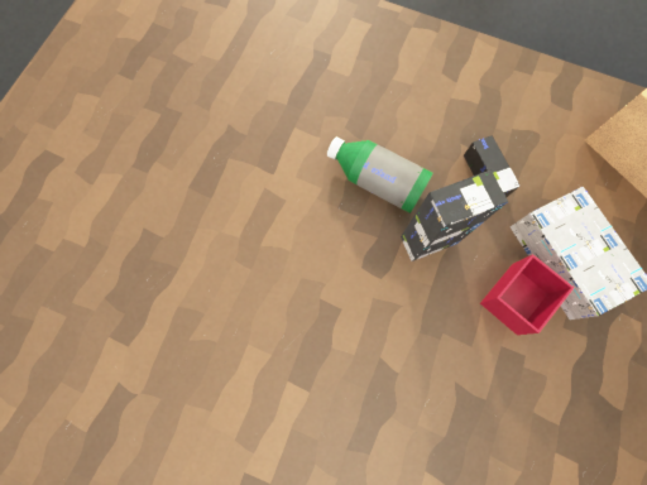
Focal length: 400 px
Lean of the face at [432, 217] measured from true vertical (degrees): 0
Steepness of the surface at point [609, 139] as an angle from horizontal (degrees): 90
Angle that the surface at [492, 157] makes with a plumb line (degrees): 90
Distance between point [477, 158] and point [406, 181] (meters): 0.125
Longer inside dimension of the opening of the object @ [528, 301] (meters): 0.071
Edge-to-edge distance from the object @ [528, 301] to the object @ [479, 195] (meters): 0.076
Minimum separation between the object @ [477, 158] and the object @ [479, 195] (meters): 0.069
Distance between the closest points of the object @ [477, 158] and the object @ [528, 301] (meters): 0.094
